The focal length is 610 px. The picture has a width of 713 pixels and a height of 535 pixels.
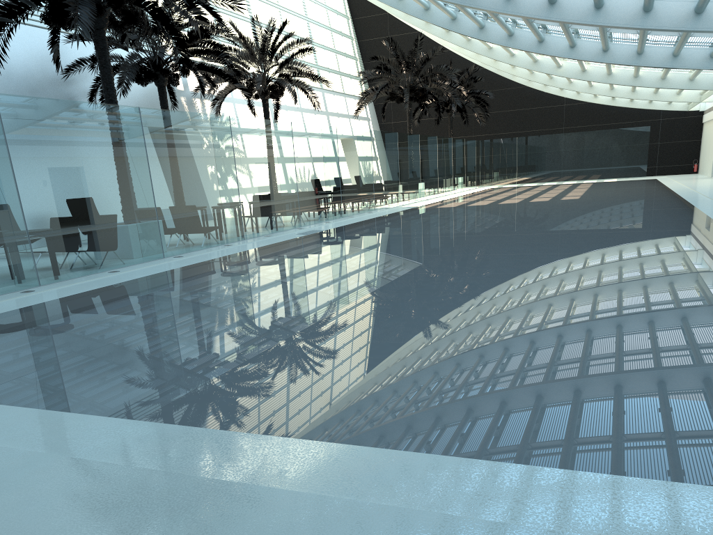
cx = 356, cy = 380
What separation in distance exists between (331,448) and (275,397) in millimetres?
924

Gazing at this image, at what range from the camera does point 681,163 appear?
33978 mm

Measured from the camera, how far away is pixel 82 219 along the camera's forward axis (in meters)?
9.73

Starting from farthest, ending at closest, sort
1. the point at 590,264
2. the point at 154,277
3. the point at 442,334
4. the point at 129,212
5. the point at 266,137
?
the point at 266,137
the point at 129,212
the point at 154,277
the point at 590,264
the point at 442,334

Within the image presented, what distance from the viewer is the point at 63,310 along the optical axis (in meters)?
7.36

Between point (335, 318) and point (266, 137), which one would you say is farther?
point (266, 137)

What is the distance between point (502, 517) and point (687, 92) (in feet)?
105

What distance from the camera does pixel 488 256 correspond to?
925 centimetres

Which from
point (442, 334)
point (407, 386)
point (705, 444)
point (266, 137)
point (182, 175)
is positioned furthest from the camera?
point (266, 137)

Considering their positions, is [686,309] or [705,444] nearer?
[705,444]

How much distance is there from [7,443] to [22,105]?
728 cm

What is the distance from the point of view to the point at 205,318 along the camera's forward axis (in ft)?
20.9

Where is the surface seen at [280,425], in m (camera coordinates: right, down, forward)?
(-0.44, 0.26, 3.47)

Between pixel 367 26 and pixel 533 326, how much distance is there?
39.3 metres

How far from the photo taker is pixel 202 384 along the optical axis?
4271 mm

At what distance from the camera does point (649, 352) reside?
4289mm

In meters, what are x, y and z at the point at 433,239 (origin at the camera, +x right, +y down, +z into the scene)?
(1.52, -2.79, 12.00)

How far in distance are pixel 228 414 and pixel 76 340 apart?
2.91m

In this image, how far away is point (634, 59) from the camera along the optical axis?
17.8 metres

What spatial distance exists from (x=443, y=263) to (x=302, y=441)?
620cm

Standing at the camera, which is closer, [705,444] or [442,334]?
[705,444]

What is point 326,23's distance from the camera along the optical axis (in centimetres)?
3445

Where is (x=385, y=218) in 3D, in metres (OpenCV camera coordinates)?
(0.86, -4.85, 18.16)
